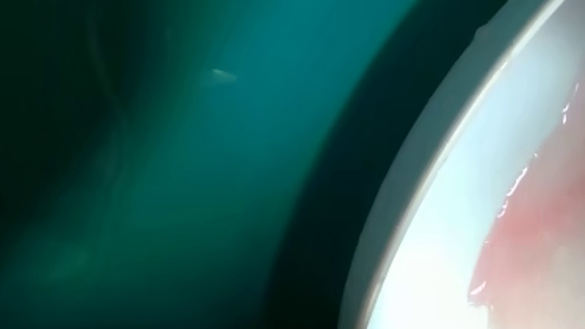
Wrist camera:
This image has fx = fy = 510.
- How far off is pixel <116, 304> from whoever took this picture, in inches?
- I'd say 3.3 in.
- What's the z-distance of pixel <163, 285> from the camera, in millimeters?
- 84 mm or so.
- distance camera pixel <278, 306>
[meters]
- I'd say 0.093 m.
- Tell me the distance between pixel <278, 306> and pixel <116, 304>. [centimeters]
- Somewhere around 2.7 cm.
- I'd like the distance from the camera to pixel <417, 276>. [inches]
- The depth is 3.6 in.
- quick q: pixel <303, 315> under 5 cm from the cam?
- No.
